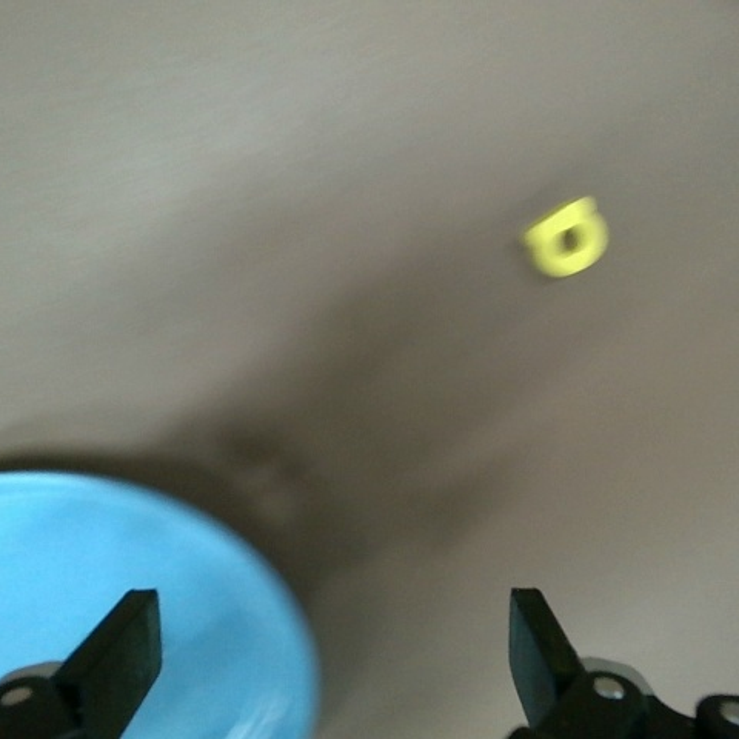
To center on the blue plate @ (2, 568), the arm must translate left.
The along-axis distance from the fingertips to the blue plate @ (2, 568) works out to 6 centimeters.
